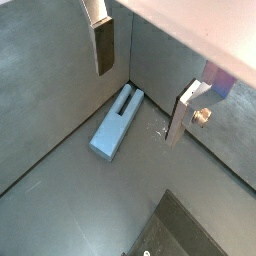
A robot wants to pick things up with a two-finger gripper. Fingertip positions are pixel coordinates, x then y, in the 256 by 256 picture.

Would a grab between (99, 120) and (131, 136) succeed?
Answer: Yes

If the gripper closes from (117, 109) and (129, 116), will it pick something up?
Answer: No

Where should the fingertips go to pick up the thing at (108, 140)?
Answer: [[106, 112], [133, 129]]

